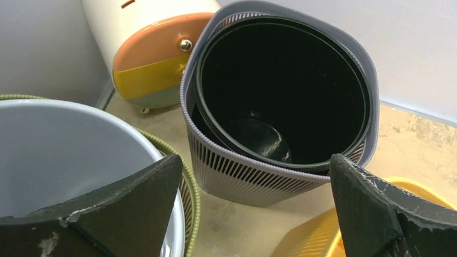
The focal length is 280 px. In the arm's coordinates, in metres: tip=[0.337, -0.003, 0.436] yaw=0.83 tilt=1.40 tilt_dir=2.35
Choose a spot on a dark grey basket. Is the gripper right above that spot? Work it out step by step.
Dark grey basket: at (264, 181)
Spot straight below the gripper: (203, 244)
Gap right in the image ≈ 0.052 m
Gap up in the image ≈ 0.049 m
Image right, in the arm's axes = (cos(yaw), sin(yaw)) = (cos(0.83), sin(0.83)) = (0.675, 0.738)
Image up, in the arm's axes = (-sin(yaw), cos(yaw)) = (-0.738, 0.675)
Move = gap right × image right + gap up × image up = 0.052 × (0.675, 0.738) + 0.049 × (-0.738, 0.675) = (-0.001, 0.071) m
Target = tip + move = (0.337, -0.003) + (-0.001, 0.071) = (0.336, 0.068) m
Distance to move = √((-0.001)² + 0.071²) = 0.071 m
Lined up (within 0.02 m)? 0.071 ≥ 0.02, so no
